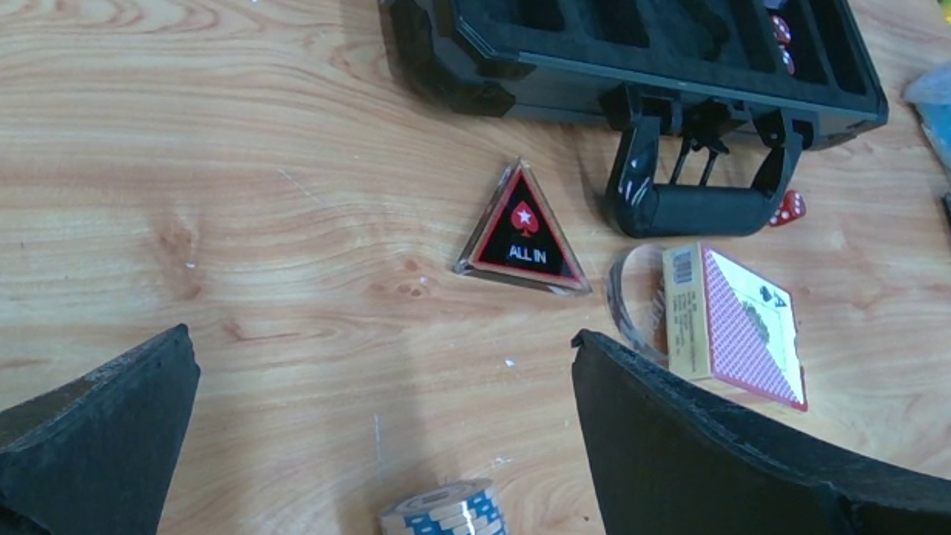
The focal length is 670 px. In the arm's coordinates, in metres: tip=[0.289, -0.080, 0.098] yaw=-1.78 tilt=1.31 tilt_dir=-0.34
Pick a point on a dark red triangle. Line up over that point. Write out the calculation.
Dark red triangle: at (515, 252)
Where the gripper would land: (265, 407)
Offset right in the image ≈ 0.104 m
Offset up in the image ≈ 0.075 m
Image right, in the arm's axes = (cos(yaw), sin(yaw)) = (cos(-1.78), sin(-1.78)) = (-0.208, -0.978)
Image up, in the arm's axes = (-sin(yaw), cos(yaw)) = (0.978, -0.208)
Move = offset right × image right + offset up × image up = 0.104 × (-0.208, -0.978) + 0.075 × (0.978, -0.208) = (0.052, -0.117) m
New position = tip + move = (0.289, -0.080) + (0.052, -0.117) = (0.341, -0.197) m
Length of the move = √(0.052² + (-0.117)²) = 0.128 m
Lined up already (within 0.02 m)? 0.128 ≥ 0.02, so no
